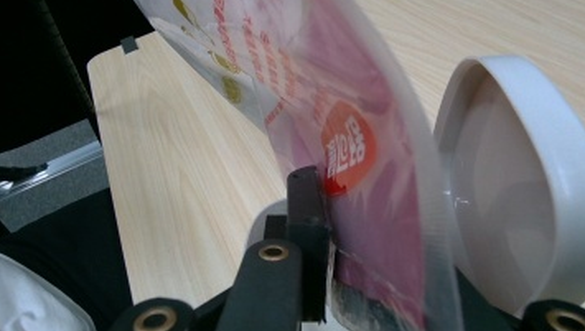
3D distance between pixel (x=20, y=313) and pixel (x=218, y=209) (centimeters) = 19.3
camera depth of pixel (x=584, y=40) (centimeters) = 36.3
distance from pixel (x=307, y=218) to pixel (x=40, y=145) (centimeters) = 164.1
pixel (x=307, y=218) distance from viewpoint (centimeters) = 8.3
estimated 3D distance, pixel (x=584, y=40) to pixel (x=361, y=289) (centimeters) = 42.7
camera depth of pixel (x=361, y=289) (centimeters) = 8.2
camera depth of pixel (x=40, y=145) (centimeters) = 139.2
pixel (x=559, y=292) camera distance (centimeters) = 6.1
